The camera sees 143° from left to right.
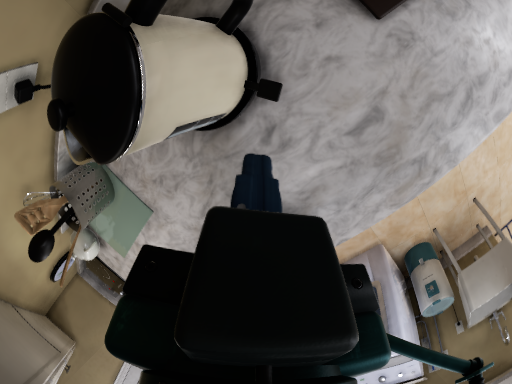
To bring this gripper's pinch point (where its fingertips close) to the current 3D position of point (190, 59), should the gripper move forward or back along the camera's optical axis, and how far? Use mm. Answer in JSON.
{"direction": "back", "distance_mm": 38}

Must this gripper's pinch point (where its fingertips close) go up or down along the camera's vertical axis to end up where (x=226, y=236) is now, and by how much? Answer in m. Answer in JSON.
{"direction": "down", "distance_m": 0.033}

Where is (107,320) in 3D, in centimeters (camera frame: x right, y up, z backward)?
(-117.7, -101.8, -109.8)

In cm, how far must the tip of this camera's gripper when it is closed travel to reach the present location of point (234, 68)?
12.1

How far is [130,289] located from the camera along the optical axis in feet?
0.154

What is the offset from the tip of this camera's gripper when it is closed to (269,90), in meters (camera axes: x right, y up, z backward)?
(0.016, 0.106, -0.072)

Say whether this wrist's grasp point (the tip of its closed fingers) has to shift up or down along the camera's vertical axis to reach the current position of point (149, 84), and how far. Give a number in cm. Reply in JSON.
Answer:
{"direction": "up", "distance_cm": 4.2}

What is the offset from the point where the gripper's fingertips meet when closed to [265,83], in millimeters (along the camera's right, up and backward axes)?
(11, 114, -68)

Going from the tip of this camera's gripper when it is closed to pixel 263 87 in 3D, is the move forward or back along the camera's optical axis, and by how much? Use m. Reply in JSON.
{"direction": "forward", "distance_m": 0.071}

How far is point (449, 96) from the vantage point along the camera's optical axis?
200 millimetres

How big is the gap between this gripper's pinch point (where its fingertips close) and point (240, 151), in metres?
0.178

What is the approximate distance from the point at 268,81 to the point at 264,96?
21mm

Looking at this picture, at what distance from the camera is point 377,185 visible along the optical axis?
315 mm

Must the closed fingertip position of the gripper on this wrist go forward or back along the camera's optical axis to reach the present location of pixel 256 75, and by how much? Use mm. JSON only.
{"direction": "forward", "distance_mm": 80}

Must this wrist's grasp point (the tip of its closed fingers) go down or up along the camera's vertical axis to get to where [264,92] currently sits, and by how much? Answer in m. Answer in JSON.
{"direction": "up", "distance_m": 0.104}

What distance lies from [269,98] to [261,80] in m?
0.026

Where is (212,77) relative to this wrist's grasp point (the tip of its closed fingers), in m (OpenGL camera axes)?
(-0.040, 0.081, 0.003)

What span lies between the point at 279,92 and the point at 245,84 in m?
0.045

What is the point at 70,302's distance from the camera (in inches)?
37.34

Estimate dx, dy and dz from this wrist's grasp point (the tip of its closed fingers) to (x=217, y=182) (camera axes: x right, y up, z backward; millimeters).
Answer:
(-73, -6, -213)
